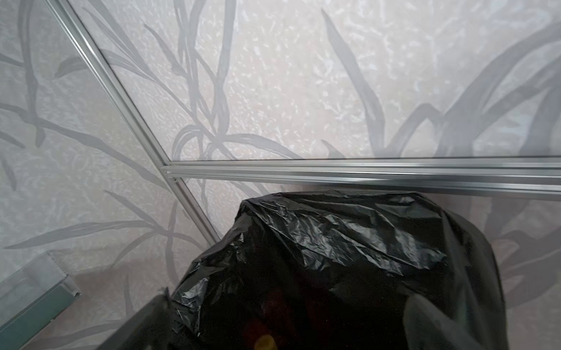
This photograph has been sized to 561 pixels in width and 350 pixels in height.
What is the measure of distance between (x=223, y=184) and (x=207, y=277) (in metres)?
0.357

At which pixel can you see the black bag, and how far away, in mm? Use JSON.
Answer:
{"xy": [341, 234], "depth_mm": 320}

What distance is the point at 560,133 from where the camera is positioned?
23.3cm

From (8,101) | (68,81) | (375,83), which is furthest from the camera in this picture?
(68,81)

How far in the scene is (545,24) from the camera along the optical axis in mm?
197

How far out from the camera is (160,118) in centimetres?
60.2

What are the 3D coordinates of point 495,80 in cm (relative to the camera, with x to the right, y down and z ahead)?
(21.3, -8.8, 23.5)

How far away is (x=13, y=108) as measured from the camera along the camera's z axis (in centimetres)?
48.7

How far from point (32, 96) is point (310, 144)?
57.7cm

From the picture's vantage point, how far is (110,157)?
0.616m

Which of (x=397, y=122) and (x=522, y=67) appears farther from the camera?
(x=397, y=122)

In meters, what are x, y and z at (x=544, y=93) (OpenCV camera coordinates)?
(0.248, -0.072, 0.222)

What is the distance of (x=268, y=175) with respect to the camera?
47.5 centimetres

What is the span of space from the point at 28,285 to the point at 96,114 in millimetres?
362

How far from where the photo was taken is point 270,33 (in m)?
0.329

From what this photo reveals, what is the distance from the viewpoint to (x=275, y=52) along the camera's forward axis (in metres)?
0.342

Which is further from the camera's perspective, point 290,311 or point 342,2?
point 290,311

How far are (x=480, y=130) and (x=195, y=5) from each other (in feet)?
1.356
